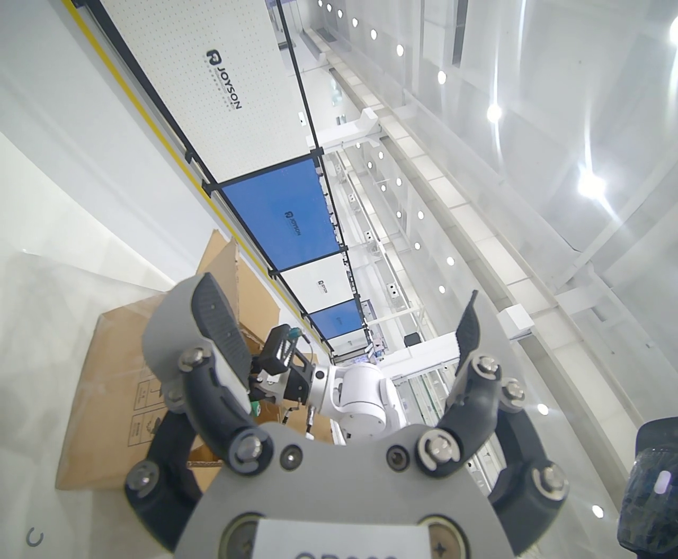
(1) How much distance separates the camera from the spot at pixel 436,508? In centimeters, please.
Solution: roughly 4.8 centimeters
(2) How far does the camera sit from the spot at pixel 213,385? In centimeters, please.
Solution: roughly 7.3 centimeters
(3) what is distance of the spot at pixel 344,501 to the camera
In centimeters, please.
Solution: roughly 5.0 centimeters
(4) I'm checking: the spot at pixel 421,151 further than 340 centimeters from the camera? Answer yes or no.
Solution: yes
